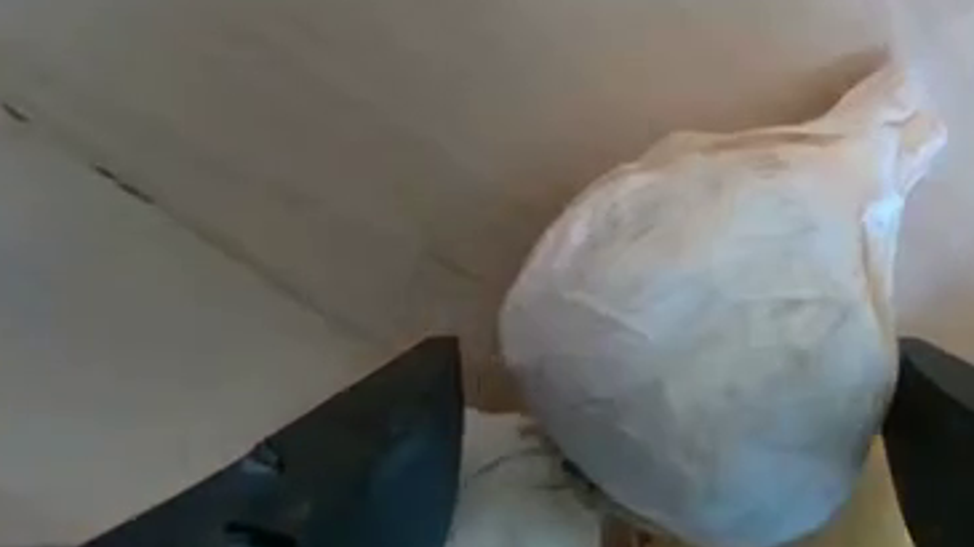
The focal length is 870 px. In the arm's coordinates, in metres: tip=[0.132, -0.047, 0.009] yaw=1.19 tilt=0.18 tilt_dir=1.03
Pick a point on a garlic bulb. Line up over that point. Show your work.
Garlic bulb: at (713, 366)
Going straight down, the gripper lands at: (687, 375)
Error right in the image ≈ -0.002 m
Error up in the image ≈ 0.011 m
Image right, in the arm's axes = (cos(yaw), sin(yaw)) = (cos(1.19), sin(1.19)) = (0.372, 0.928)
Image up, in the arm's axes = (-sin(yaw), cos(yaw)) = (-0.928, 0.372)
Move = error right × image right + error up × image up = -0.002 × (0.372, 0.928) + 0.011 × (-0.928, 0.372) = (-0.011, 0.002) m
Target = tip + move = (0.132, -0.047) + (-0.011, 0.002) = (0.121, -0.045) m
Distance to move = √((-0.011)² + 0.002²) = 0.011 m
Already lined up (within 0.02 m)? 0.011 < 0.02, so yes
